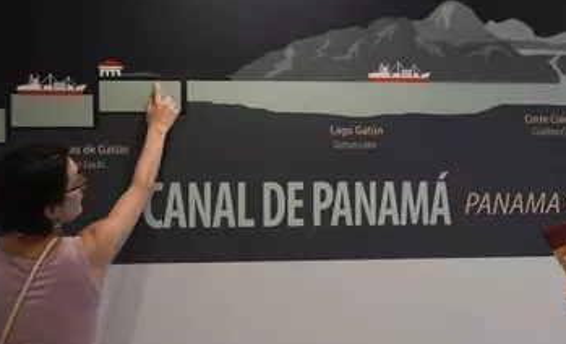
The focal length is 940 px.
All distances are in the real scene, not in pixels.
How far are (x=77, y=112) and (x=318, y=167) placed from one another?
753mm

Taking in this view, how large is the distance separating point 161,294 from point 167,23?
32.5 inches

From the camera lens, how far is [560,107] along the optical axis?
3.06 metres

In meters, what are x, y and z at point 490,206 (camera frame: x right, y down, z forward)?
(0.68, 0.11, 3.04)

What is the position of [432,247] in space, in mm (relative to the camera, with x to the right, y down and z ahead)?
(481, 243, 3010)

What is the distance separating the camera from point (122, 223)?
8.04 feet

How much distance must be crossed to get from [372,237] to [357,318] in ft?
0.86

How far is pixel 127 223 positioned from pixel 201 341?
24.0 inches

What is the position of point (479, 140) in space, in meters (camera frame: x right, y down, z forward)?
(0.64, -0.10, 3.03)

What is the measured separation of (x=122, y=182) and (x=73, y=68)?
0.37 meters

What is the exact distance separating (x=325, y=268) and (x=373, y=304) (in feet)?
0.64

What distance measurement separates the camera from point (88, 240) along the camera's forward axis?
2.33 meters

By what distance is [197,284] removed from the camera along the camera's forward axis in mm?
2918

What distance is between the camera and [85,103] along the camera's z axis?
2.86 m

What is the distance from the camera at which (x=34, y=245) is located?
223 centimetres

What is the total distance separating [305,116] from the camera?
296cm

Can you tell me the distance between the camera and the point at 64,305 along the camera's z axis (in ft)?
7.25

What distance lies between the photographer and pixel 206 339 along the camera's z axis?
2920 millimetres
